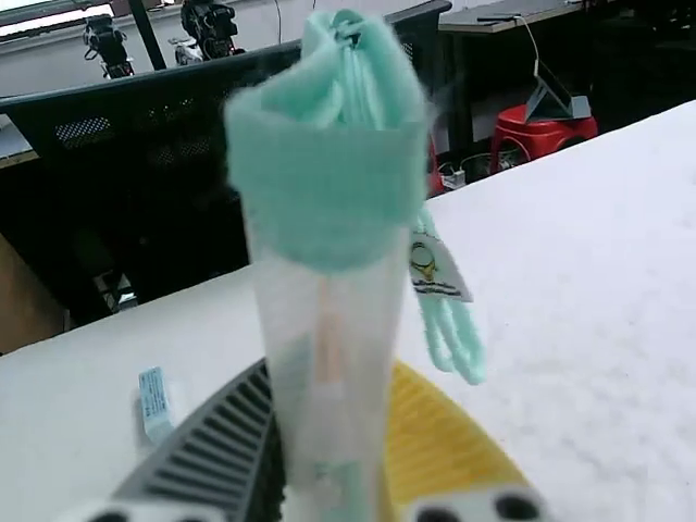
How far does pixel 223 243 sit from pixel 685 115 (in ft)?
1.92

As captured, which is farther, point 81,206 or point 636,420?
point 81,206

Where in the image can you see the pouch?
[327,360]

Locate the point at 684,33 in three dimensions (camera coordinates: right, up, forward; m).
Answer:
(1.021, 0.691, 1.478)

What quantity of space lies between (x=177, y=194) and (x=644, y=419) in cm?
48.7

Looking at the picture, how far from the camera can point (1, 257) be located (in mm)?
1107

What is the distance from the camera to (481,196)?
0.52 m

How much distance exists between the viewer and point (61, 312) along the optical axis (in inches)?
50.08

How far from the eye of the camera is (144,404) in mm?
330

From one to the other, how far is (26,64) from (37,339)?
3.249ft

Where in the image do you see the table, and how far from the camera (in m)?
(587, 273), 0.367 m

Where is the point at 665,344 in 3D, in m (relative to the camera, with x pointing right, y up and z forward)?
(0.189, -0.050, 0.293)

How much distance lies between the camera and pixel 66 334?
434 mm

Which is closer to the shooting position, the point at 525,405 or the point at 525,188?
the point at 525,405

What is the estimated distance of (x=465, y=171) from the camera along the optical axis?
2088 mm

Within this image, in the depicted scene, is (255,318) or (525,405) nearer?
(525,405)

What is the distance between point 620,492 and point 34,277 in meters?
1.35

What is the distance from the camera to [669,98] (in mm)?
1525

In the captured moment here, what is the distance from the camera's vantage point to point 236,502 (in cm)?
10.2
